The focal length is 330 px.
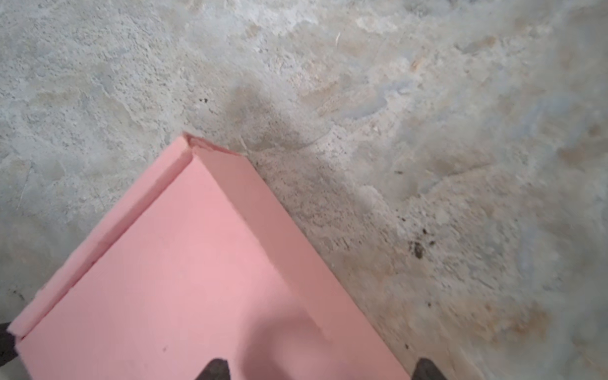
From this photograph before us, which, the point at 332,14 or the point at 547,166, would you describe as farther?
the point at 332,14

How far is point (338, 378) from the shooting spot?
0.313 feet

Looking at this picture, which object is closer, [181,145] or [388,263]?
[181,145]

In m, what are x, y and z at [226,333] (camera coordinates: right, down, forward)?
(-0.024, 0.042, 0.105)

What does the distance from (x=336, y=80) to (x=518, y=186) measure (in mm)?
81

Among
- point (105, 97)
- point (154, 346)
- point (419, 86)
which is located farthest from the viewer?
point (105, 97)

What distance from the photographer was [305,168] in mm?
145

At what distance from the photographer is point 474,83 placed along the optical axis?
128mm

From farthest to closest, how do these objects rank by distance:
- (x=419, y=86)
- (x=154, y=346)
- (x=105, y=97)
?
(x=105, y=97) → (x=419, y=86) → (x=154, y=346)

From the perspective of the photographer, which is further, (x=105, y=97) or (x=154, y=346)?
(x=105, y=97)

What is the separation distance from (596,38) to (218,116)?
0.498 feet

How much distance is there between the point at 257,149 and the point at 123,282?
0.071 meters

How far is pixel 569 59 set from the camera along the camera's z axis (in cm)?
11.9

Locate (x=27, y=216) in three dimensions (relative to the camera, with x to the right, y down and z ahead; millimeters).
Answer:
(-152, 13, 188)

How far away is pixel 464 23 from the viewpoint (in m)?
0.129

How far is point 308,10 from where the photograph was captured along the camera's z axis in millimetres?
148

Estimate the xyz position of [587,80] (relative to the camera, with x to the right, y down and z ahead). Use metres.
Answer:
(0.102, -0.037, 0.117)

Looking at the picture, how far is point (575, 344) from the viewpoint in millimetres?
115

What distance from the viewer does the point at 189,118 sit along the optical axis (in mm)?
162

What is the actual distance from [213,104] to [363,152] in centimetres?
7.4

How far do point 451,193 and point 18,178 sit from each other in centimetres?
22.6

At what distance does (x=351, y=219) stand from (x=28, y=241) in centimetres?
17.8

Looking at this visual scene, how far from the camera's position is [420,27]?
13.4 cm
